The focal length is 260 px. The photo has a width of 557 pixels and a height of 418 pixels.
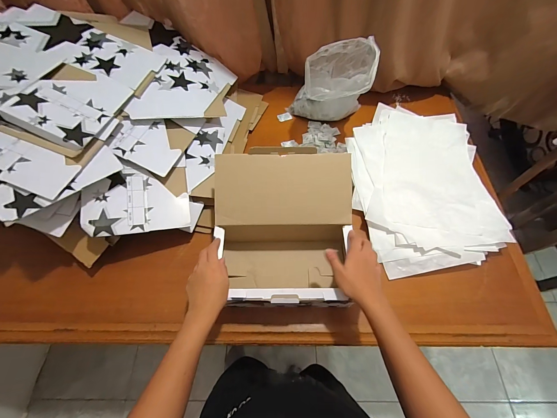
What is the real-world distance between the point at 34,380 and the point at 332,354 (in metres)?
1.318

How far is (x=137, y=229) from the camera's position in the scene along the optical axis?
0.538m

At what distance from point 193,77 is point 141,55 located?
0.412ft

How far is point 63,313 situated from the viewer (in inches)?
21.02

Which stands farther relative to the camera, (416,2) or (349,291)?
(416,2)

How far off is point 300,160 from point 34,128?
19.54 inches

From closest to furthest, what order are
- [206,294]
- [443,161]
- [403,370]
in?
[403,370]
[206,294]
[443,161]

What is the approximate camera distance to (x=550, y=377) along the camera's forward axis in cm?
115.2

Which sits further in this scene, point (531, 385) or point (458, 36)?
point (531, 385)

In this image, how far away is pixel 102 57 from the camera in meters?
0.600

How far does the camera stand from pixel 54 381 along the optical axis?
44.93 inches

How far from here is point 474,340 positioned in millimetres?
523

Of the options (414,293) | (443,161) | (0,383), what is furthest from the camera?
(0,383)

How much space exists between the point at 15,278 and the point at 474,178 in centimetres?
113.2

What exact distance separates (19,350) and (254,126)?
1366 millimetres

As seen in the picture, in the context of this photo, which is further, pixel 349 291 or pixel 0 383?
pixel 0 383

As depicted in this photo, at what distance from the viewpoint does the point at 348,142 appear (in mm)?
709

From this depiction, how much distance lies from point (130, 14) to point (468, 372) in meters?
1.812

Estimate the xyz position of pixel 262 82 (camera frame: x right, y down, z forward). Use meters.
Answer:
(-0.056, -0.445, 0.915)

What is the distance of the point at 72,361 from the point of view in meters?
1.162

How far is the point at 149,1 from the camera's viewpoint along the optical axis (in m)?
0.675

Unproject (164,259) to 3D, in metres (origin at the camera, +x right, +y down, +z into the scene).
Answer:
(-0.263, 0.117, 0.599)

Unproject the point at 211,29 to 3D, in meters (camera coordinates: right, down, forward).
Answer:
(-0.179, -0.485, 0.699)
